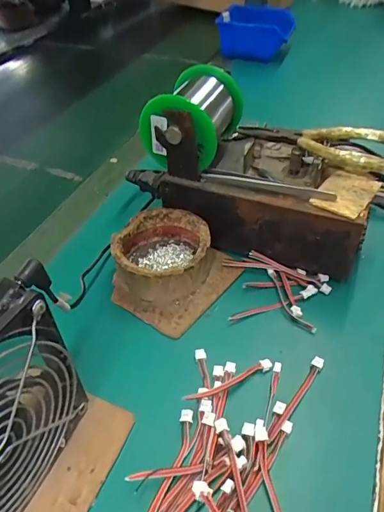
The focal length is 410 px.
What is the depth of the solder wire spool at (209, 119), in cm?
36.7
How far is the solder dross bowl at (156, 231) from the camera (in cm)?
36.8
